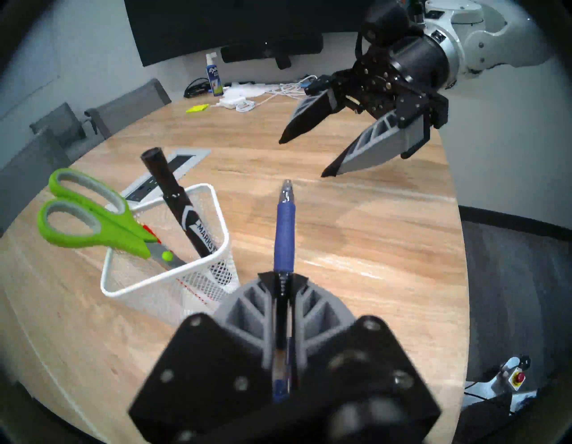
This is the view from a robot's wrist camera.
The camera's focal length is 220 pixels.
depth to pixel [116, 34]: 1.054 metres
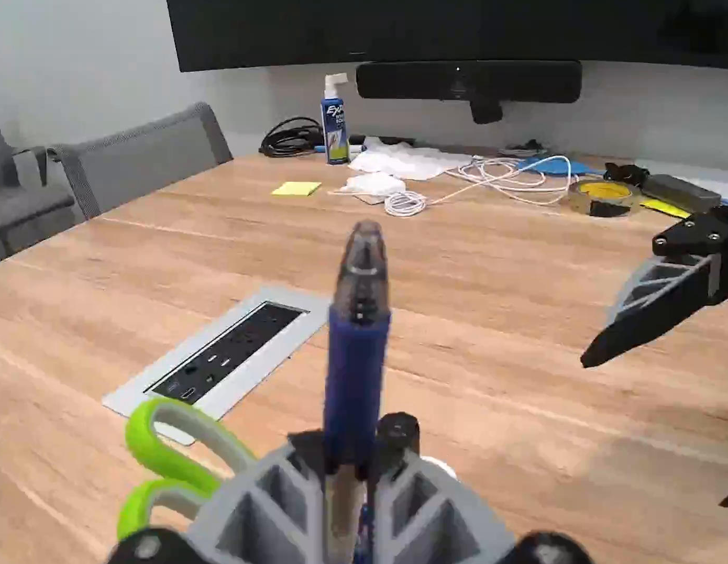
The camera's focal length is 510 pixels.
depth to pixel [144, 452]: 0.169 metres
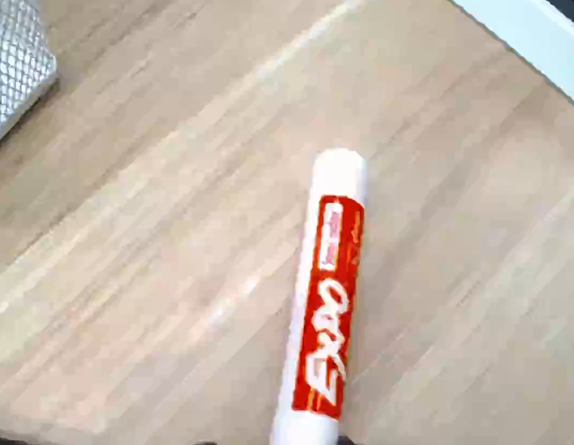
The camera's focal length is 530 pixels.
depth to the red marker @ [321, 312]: 0.139 metres
